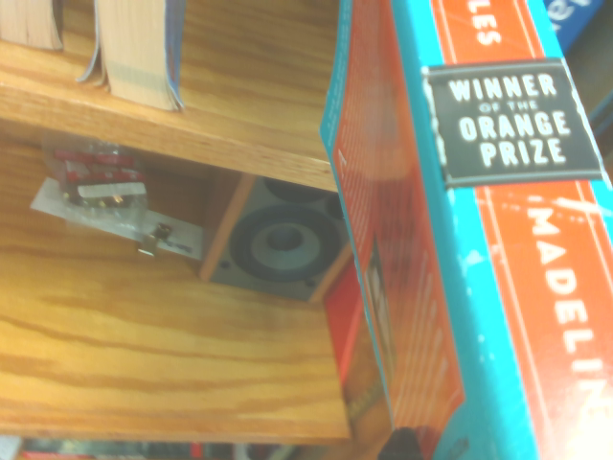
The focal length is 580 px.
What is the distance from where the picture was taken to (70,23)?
281mm

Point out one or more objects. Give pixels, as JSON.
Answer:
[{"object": "held book", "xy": [478, 239]}]

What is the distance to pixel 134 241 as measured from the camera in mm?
577
